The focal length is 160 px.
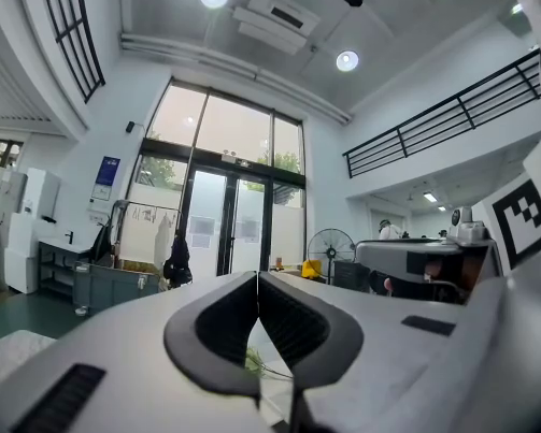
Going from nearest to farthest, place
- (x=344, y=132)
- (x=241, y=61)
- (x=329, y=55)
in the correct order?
(x=241, y=61) → (x=329, y=55) → (x=344, y=132)

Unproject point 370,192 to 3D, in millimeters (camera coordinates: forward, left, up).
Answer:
(3607, -2419, 512)

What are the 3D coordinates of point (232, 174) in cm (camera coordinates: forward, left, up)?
(295.4, 71.4, 79.3)

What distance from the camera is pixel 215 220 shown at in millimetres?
2712

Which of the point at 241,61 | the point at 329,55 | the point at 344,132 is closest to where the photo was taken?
the point at 241,61

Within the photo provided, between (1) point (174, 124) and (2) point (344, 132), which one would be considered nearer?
(1) point (174, 124)

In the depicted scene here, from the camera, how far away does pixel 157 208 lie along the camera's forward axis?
202.9 centimetres

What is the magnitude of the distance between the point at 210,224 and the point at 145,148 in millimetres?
1739

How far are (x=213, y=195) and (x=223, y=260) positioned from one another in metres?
1.156

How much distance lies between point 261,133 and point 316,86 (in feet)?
8.322

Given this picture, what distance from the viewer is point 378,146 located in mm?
3389

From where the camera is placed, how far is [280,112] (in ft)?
12.213

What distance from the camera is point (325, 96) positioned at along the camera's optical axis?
4.011 meters

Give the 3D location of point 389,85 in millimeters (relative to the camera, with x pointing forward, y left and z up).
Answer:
(2930, -3242, 3265)

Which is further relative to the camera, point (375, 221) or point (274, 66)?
point (375, 221)

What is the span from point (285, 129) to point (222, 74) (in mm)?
2023

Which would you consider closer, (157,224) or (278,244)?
(157,224)

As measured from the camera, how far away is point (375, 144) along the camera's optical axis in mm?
3448

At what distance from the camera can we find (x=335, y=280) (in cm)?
306.6

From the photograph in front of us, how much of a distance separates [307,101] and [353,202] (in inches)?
114.75

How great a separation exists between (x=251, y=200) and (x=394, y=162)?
10.635 feet

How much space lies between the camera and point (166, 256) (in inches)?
78.08

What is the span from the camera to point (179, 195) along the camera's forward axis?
245.1 cm
